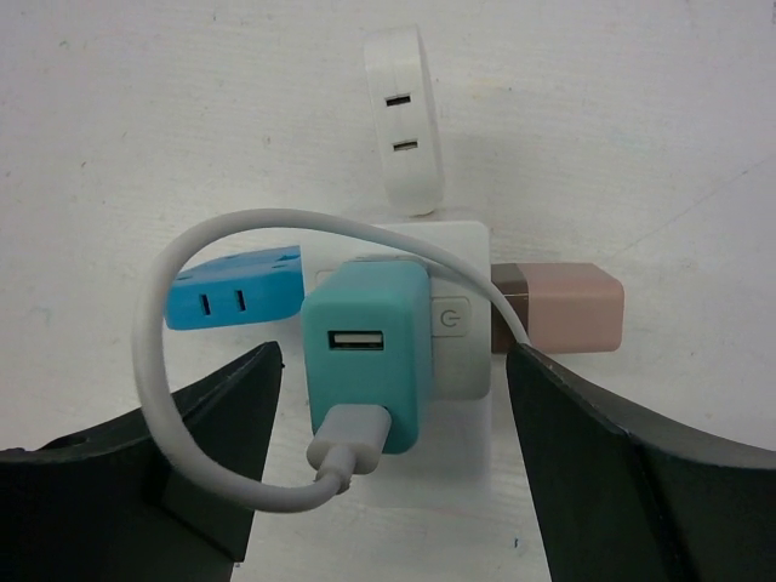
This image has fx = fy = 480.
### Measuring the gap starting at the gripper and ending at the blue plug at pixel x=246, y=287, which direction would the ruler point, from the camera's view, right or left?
Left.

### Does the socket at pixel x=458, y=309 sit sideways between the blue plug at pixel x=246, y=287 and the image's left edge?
No.

